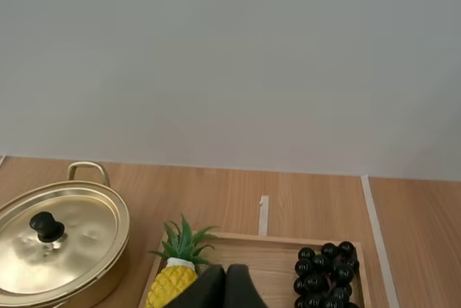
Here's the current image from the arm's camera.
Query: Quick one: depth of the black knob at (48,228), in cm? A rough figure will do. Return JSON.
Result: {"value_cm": 35}
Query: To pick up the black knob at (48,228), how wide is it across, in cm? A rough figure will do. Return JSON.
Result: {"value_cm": 2}
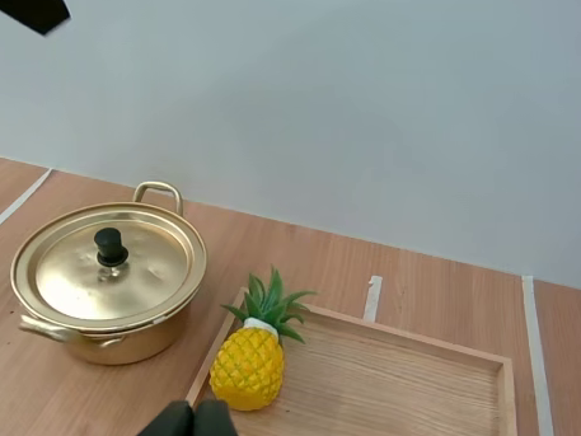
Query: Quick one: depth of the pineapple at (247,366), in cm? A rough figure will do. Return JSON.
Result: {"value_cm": 37}
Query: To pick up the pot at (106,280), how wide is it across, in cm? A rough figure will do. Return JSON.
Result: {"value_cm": 17}
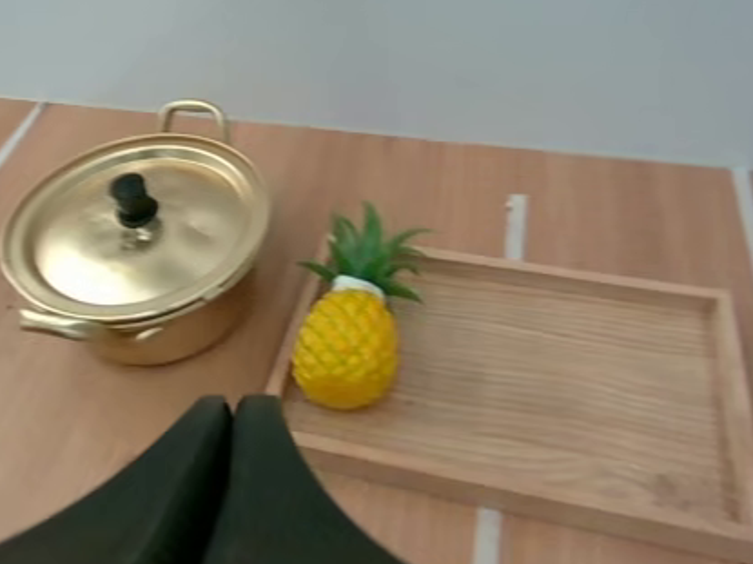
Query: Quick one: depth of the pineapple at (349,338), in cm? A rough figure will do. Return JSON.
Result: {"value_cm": 39}
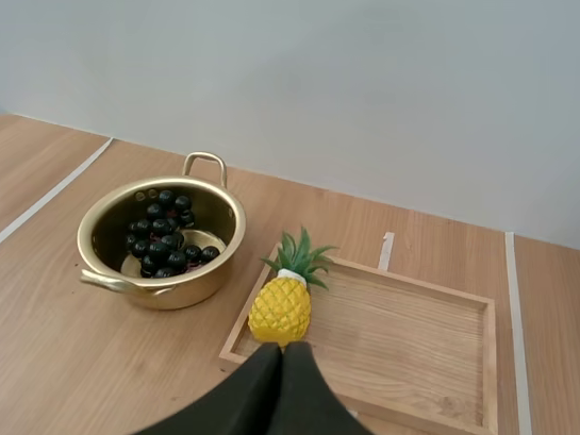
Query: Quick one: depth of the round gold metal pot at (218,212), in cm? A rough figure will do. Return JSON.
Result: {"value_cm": 48}
